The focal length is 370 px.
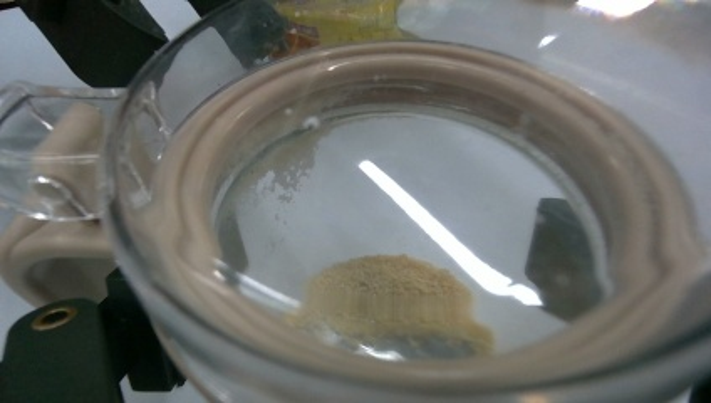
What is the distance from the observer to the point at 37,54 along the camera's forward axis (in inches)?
11.03

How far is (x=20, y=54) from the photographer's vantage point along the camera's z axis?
0.280 metres
